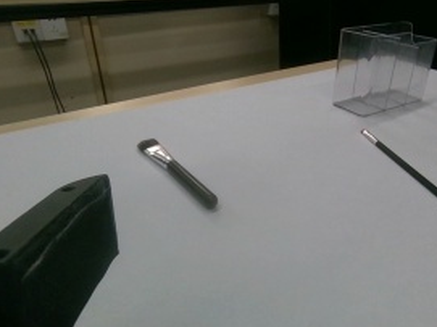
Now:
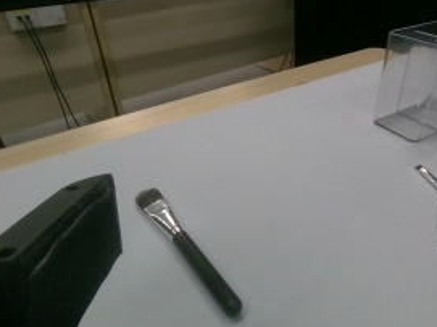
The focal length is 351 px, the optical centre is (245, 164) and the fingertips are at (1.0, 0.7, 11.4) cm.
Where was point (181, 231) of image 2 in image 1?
[173, 160]
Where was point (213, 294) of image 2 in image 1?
[195, 195]
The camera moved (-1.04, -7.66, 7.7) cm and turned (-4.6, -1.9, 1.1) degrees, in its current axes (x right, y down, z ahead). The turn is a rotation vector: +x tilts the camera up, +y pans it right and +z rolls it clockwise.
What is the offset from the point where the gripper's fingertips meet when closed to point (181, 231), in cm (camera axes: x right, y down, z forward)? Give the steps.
Same point in image 1: (173, 160)
Lens distortion: small
Without the rotation = (173, 160) rotated by (4.6, 1.9, -1.1) degrees = (184, 133)
Shift in y = 133 - 231 = -98 px
Pixels from centre = 133 - 164 = -31 px
Depth = (focal length · move down - pixels from centre · move ahead) / shift = (351 · (-7.66) - (-31) · 7.7) / (-98) = (-2688.66 - (-238.7)) / (-98) = -2449.96 / (-98) = 25.0 cm
Right of the camera = (x - centre x) · depth / focal length = (181 - 245) · 25.0 / 351 = -4.6 cm
Down from the camera = (y - centre y) · depth / focal length = (231 - 164) · 25.0 / 351 = 4.8 cm
From the fingertips = (right, down, depth) - fingertips = (-4.6, 4.8, 25.0) - (1.0, 0.7, 11.4) = (-5.6, 4.1, 13.6) cm
Between the fingers? no
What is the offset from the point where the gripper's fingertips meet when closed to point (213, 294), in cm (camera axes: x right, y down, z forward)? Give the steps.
Same point in image 1: (195, 195)
Lens distortion: small
Without the rotation = (195, 195) rotated by (4.6, 1.9, -1.1) degrees = (207, 168)
Shift in y = 168 - 294 = -126 px
Pixels from centre = 168 - 164 = 4 px
Depth = (focal length · move down - pixels from centre · move ahead) / shift = (351 · (-7.66) - 4 · 7.7) / (-126) = (-2688.66 - 30.8) / (-126) = -2719.46 / (-126) = 21.6 cm
Right of the camera = (x - centre x) · depth / focal length = (213 - 245) · 21.6 / 351 = -2.0 cm
Down from the camera = (y - centre y) · depth / focal length = (294 - 164) · 21.6 / 351 = 8.0 cm
From the fingertips = (right, down, depth) - fingertips = (-2.0, 8.0, 21.6) - (1.0, 0.7, 11.4) = (-3.0, 7.3, 10.2) cm
Between the fingers? no
